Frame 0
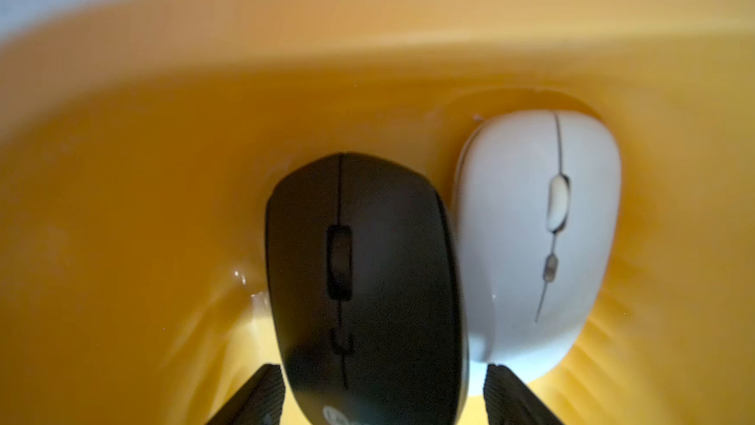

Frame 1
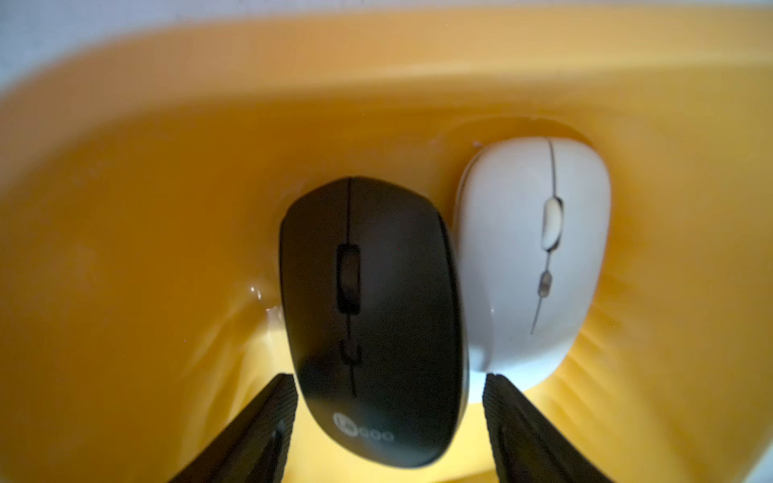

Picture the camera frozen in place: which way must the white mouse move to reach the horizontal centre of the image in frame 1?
left
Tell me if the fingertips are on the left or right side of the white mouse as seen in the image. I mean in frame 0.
left
